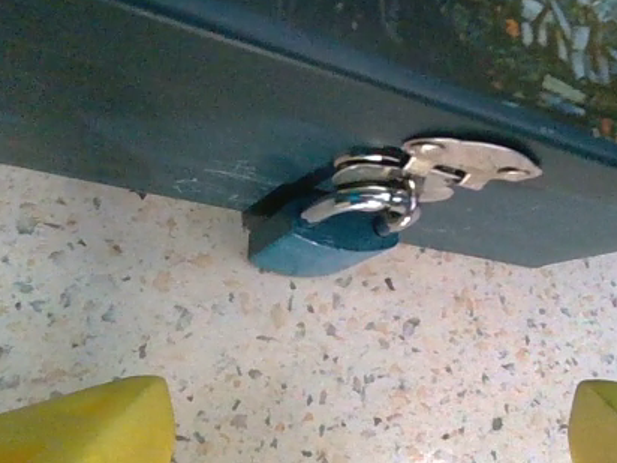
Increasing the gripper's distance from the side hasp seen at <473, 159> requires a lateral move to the left.
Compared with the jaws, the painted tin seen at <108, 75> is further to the left in the image.
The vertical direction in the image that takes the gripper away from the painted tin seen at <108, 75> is down.
